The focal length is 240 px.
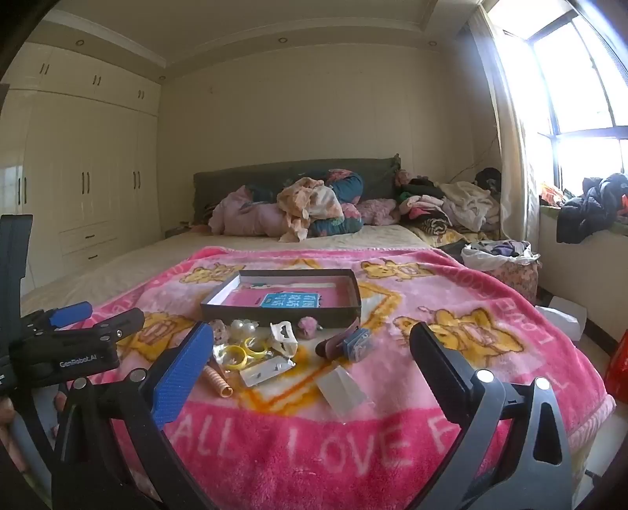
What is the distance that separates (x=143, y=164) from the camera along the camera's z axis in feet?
7.590

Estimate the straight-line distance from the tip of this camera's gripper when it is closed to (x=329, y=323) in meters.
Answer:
0.286

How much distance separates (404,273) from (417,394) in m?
0.476

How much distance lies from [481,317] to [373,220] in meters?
1.500

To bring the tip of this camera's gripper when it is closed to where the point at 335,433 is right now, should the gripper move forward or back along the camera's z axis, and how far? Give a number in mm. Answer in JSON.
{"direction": "forward", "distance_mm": 66}

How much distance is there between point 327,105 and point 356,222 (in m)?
1.605

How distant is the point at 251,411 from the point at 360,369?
0.150 metres

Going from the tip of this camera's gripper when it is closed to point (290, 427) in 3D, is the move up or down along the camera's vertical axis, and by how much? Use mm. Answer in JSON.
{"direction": "down", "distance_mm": 141}

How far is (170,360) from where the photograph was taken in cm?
7.8

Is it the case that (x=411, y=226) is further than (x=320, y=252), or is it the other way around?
(x=411, y=226)

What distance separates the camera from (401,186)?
1931 mm

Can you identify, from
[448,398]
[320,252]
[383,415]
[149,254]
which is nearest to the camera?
[448,398]

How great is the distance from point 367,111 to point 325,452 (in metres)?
2.711

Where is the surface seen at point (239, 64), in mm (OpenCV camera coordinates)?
(-893, -2376, 2154)

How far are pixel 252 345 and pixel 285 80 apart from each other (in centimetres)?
282.9

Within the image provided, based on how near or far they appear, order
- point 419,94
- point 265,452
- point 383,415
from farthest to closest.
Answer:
point 419,94 → point 383,415 → point 265,452

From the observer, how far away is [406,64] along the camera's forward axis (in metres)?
1.957

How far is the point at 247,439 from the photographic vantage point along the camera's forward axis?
188 millimetres

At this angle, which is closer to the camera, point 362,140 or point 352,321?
point 352,321

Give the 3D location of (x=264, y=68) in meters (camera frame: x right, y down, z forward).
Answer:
(-0.560, -2.227, 2.158)

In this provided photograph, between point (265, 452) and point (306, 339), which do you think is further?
point (306, 339)

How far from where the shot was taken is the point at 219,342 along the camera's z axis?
32.9 cm

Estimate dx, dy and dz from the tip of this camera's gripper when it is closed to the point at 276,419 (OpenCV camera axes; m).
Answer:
(-0.040, 0.139, 0.087)

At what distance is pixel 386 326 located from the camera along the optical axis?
0.386 m

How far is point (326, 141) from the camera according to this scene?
230.9 cm

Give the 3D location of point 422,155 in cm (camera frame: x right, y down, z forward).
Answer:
(116.9, -107.3, 219.2)

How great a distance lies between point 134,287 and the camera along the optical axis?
0.661m
